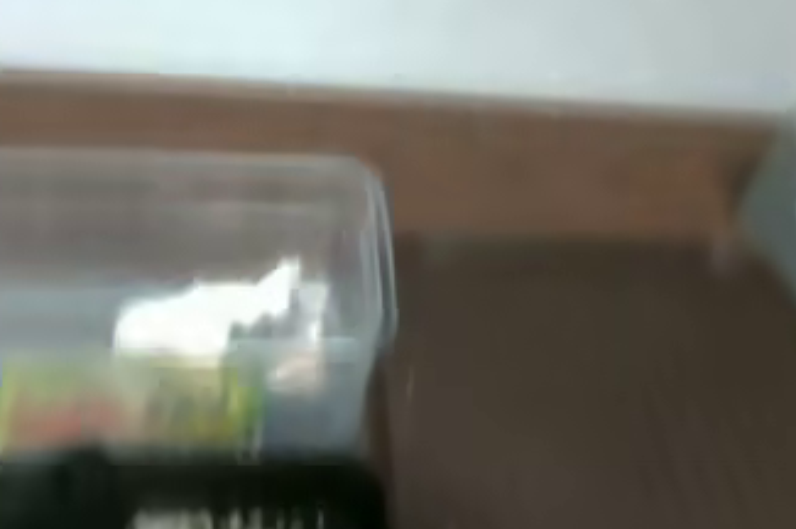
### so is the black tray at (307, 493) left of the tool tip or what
Yes

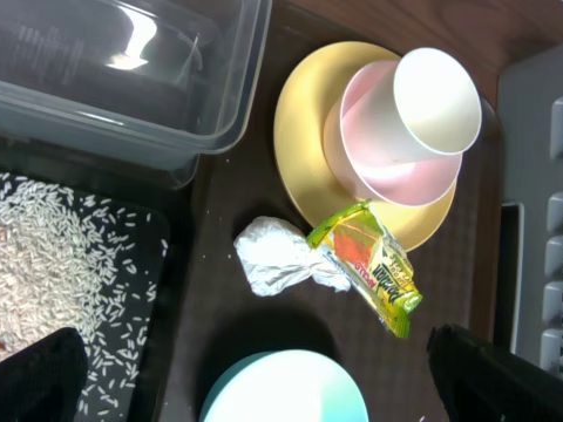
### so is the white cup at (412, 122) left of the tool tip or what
No

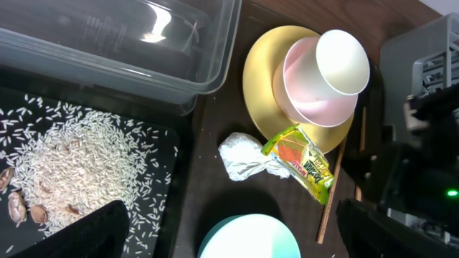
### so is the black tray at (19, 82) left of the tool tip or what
Yes

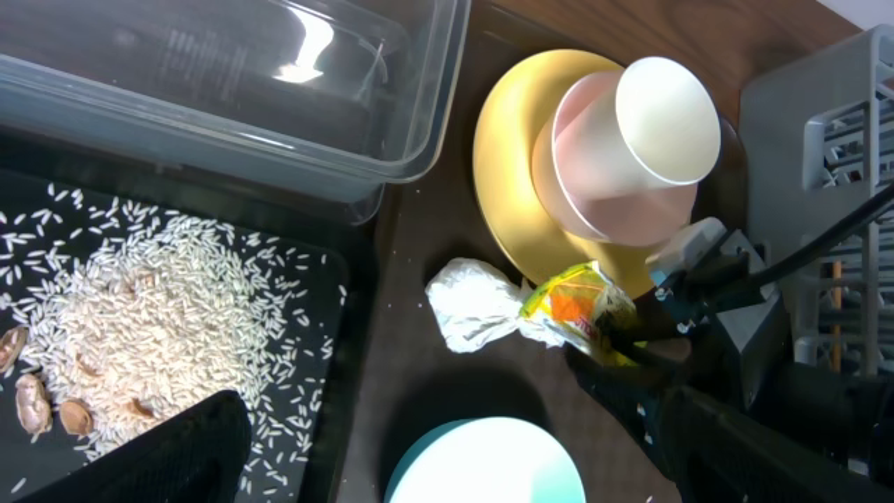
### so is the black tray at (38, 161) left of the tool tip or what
Yes

